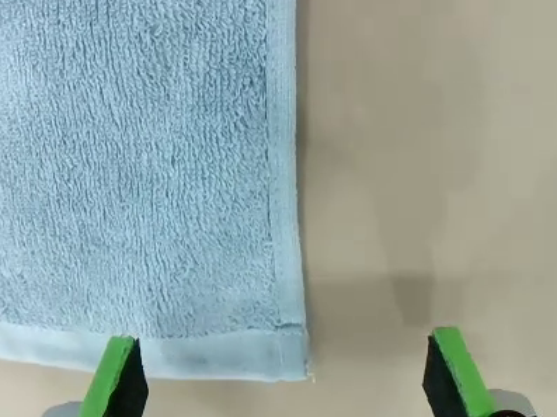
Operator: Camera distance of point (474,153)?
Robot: about 134 mm
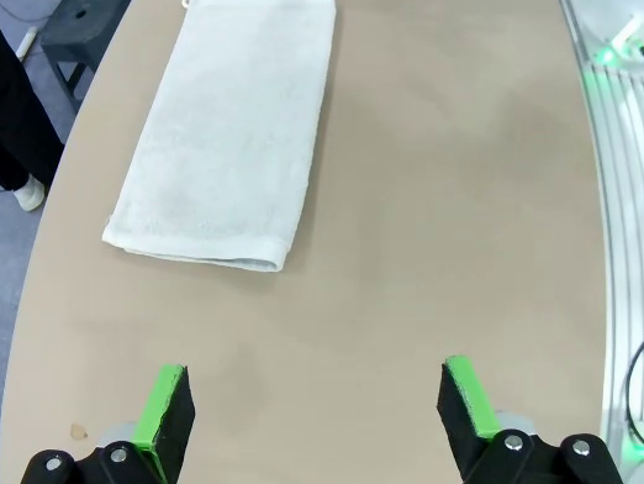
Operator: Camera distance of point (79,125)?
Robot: about 458 mm
